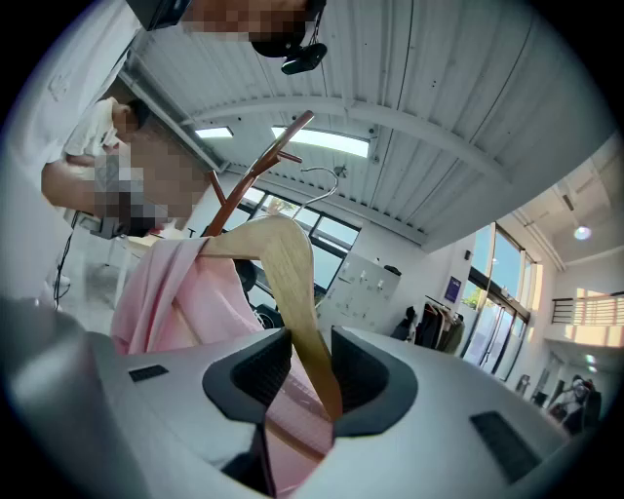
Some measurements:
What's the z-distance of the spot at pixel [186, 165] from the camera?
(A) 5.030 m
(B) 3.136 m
(B)
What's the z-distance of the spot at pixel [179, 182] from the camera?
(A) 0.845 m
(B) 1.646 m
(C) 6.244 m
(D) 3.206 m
(D)
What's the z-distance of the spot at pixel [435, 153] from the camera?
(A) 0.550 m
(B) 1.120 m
(B)
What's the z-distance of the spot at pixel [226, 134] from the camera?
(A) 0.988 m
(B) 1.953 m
(B)
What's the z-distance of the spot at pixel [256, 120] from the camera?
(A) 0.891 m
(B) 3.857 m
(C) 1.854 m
(C)
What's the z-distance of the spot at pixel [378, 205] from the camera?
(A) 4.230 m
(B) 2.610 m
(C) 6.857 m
(B)
